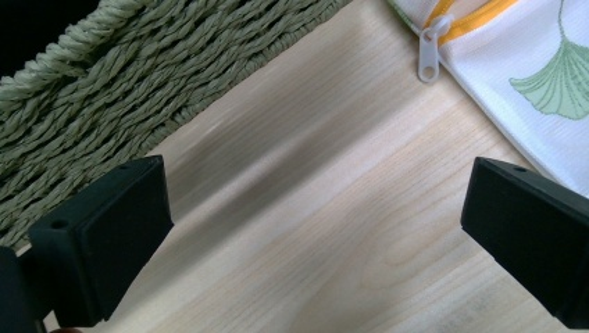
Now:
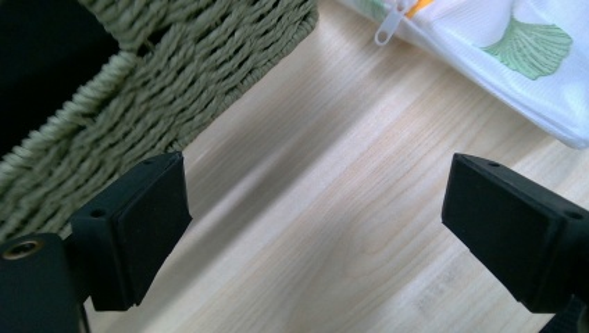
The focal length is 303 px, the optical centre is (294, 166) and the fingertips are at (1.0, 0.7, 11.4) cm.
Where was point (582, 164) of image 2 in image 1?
out of view
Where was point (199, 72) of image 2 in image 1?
[221, 28]
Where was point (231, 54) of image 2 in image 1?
[262, 11]
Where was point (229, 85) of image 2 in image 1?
[254, 49]
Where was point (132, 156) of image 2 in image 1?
[133, 119]
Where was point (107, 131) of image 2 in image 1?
[103, 87]
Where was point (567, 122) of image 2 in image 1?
out of view
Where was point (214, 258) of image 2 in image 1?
[216, 246]
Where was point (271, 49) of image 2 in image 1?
[309, 11]
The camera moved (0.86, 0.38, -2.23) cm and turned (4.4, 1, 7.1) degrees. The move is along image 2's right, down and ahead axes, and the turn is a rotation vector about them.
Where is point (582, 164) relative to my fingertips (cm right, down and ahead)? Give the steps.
In image 1: out of view, so can't triangulate
Depth by eye ≈ 14.9 cm
Right of the camera = (x - centre x) * depth / focal length = (582 - 294) * 14.9 / 303 = 14.2 cm
Down from the camera = (y - centre y) * depth / focal length = (164 - 166) * 14.9 / 303 = -0.1 cm
Offset = (right, down, depth) - fingertips = (14.2, -0.1, 14.9) - (1.0, 0.7, 11.4) = (13.2, -0.8, 3.5) cm
Would closing now pinch that exact spot? no
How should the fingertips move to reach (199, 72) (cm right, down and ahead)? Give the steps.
In image 1: (221, 28)
Lens distortion: small
Without the rotation = (221, 28) rotated by (-4.4, -1, -7.1) degrees = (203, 65)
Parallax in y = 65 - 72 = -7 px, too small to triangulate
Depth by eye ≈ 13.6 cm
Right of the camera = (x - centre x) * depth / focal length = (199 - 294) * 13.6 / 303 = -4.3 cm
Down from the camera = (y - centre y) * depth / focal length = (72 - 166) * 13.6 / 303 = -4.2 cm
Offset = (right, down, depth) - fingertips = (-4.3, -4.2, 13.6) - (1.0, 0.7, 11.4) = (-5.3, -4.9, 2.2) cm
Would closing now pinch that exact spot? no
